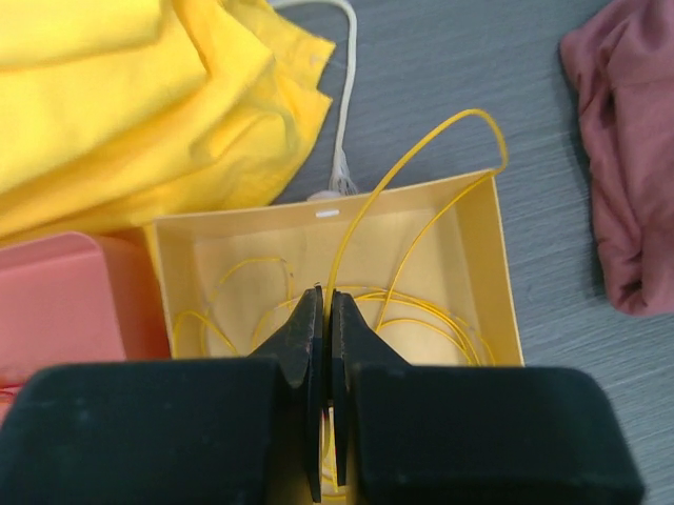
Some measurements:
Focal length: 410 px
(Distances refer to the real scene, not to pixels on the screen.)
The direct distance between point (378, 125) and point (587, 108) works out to 14.4 cm.
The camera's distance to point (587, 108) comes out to 28.1 cm.
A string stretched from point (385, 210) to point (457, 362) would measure 11.0 cm.
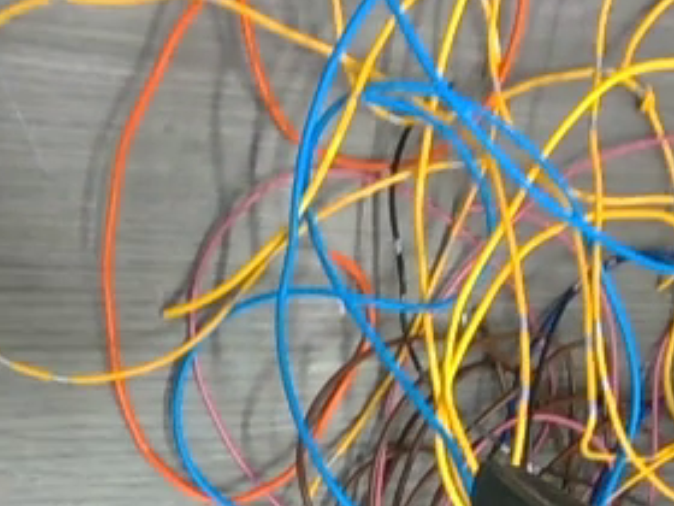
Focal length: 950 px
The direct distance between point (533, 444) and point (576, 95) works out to 9.1 cm.
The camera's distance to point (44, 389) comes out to 20.5 cm.
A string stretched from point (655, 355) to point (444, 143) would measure 9.3 cm.
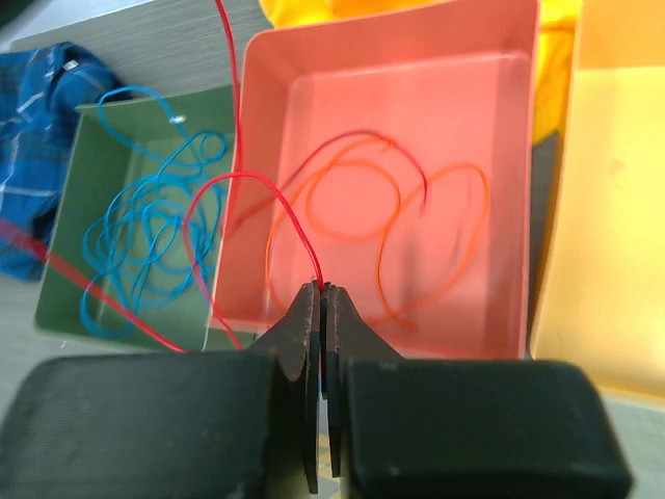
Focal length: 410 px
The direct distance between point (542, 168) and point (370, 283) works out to 13.4 cm.
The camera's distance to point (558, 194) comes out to 20.1 cm.
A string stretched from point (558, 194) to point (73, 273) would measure 38.0 cm.
